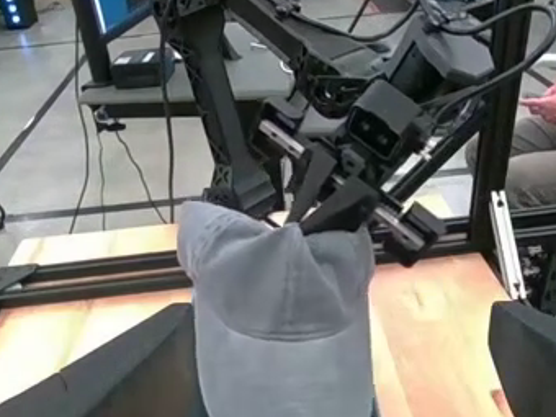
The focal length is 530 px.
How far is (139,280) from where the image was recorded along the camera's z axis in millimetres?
793

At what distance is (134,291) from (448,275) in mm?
465

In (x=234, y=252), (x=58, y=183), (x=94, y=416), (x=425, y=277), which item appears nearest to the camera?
(x=94, y=416)

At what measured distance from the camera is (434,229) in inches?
16.52

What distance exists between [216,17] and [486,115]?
0.369 metres

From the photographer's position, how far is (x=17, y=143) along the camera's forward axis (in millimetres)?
3627

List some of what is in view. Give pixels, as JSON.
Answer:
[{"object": "grey hat", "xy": [282, 334]}]

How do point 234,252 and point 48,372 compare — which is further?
point 48,372

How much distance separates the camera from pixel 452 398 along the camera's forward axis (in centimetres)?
58.7

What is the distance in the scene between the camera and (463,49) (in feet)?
1.442

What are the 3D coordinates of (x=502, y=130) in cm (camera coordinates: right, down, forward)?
(29.9, -10.4, 70.2)

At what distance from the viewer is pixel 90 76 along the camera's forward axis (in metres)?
1.162

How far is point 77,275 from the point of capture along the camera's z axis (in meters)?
0.821

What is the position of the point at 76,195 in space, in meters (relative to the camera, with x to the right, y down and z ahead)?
(-1.117, -0.070, 2.951)

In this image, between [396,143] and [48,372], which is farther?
[48,372]

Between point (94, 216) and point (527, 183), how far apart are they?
2127mm

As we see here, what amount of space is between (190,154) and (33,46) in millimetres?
3506

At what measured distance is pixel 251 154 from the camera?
71.7cm
